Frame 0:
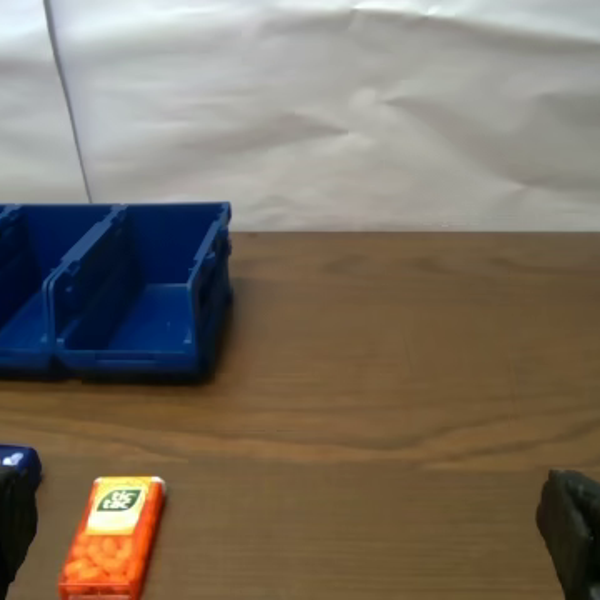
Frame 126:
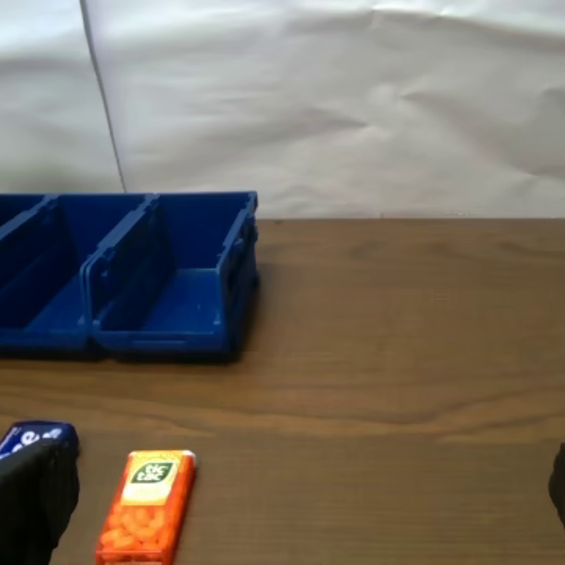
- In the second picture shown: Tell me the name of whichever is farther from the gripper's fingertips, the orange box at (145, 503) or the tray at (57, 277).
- The tray
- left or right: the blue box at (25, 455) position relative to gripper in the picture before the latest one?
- Left
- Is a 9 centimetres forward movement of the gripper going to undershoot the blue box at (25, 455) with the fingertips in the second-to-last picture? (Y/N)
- Y
